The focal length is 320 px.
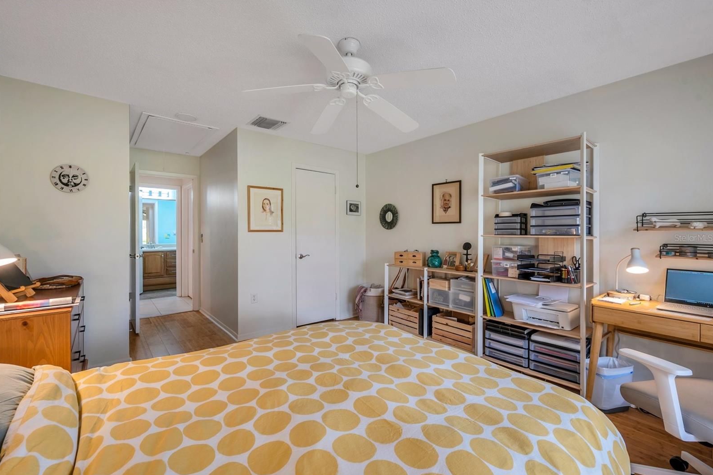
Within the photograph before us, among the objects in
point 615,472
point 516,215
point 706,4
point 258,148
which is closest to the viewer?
point 615,472

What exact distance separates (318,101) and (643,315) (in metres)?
2.82

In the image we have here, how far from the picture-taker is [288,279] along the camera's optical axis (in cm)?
392

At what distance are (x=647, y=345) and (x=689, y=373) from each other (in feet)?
4.12

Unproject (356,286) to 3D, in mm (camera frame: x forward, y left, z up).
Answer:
(4598, -5, -710)

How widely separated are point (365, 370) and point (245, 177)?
2767mm

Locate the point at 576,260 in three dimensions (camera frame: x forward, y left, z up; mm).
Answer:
(2616, -1820, -192)

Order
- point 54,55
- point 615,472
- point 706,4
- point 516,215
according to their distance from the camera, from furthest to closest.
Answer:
point 516,215
point 54,55
point 706,4
point 615,472

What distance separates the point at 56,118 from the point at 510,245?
411 centimetres

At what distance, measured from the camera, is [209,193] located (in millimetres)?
4362

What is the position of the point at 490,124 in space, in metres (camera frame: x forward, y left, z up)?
(3.22, -1.36, 1.15)

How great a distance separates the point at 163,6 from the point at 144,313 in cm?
447

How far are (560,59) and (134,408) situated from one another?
2990 mm

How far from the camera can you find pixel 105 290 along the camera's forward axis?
2.80m

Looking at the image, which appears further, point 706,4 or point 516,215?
point 516,215

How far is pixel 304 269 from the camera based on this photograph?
160 inches

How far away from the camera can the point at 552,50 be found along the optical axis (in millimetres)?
2017

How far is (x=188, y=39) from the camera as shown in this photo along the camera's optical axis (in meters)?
1.90

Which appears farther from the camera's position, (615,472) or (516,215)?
(516,215)

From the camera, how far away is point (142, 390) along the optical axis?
1247mm

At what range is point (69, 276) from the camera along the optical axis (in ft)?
8.36

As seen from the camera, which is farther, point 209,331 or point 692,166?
point 209,331

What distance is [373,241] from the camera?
15.0 feet
